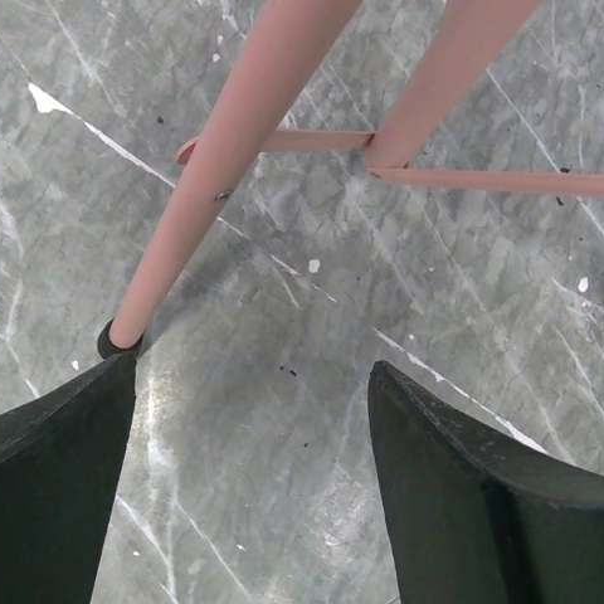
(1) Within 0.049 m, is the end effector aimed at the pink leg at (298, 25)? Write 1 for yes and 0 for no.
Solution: 0
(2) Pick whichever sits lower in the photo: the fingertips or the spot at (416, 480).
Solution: The spot at (416, 480) is lower in the photo.
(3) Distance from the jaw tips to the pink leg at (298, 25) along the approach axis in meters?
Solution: Close to 0.014 m.
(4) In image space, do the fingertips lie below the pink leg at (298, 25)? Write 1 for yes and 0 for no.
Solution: 1.
